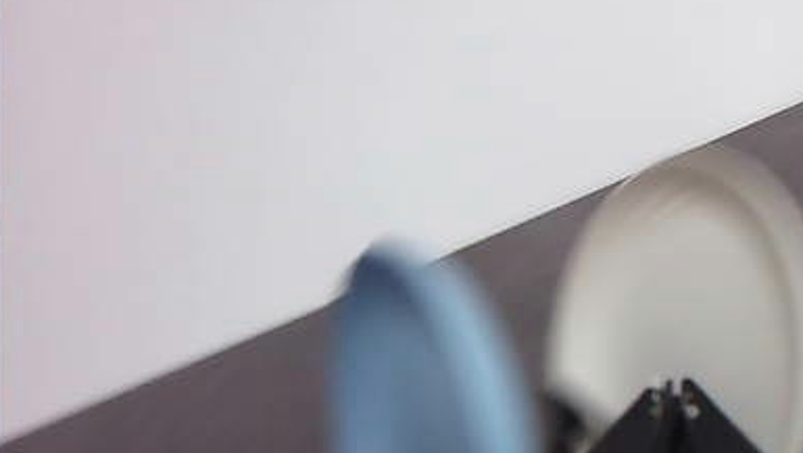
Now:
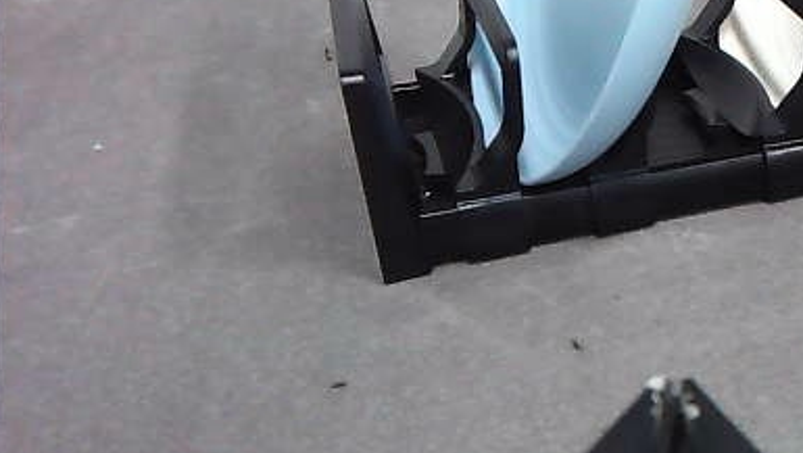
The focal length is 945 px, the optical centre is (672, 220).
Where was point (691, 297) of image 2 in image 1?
out of view
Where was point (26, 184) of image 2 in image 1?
out of view
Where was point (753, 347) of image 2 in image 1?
out of view
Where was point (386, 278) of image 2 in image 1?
out of view
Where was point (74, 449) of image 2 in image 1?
out of view
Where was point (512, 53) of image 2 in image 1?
out of view
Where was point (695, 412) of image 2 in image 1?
on the gripper
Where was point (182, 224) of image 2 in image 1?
out of view
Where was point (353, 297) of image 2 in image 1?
out of view
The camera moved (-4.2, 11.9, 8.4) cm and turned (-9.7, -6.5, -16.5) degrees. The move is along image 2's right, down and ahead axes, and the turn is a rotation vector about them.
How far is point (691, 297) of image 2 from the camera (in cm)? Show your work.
Same point in image 1: out of view, so can't triangulate
Depth by eye: about 32.0 cm
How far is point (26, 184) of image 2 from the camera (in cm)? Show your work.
Same point in image 1: out of view, so can't triangulate
Depth by eye: about 37.5 cm
